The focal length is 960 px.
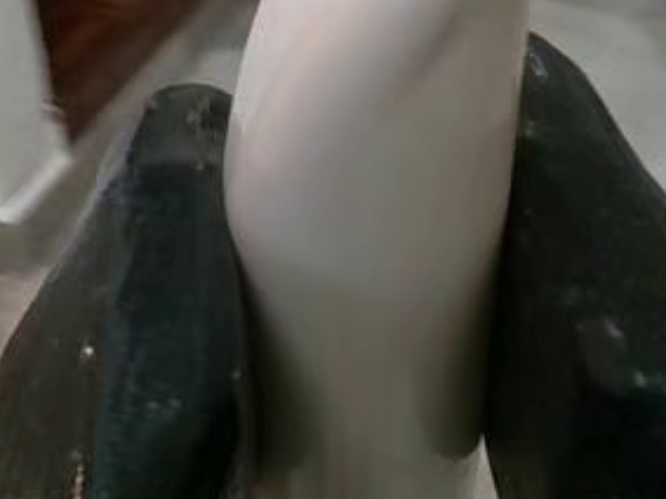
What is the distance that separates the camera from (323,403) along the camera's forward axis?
0.236 ft

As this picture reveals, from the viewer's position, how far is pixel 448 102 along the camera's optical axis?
5.7 cm

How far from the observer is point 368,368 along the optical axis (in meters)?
0.071

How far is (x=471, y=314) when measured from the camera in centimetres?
7.1

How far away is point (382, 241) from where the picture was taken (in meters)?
0.063

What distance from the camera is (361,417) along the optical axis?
0.247 feet

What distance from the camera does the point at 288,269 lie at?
0.210 ft

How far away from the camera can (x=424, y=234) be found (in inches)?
2.51

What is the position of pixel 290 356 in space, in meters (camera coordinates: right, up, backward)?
(-0.003, -0.007, -0.069)

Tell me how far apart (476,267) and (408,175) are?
0.47 inches

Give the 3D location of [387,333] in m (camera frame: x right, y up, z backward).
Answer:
(0.004, -0.006, -0.069)

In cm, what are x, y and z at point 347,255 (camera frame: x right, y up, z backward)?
(0.1, 0.0, -6.3)

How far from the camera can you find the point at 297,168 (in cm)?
5.9
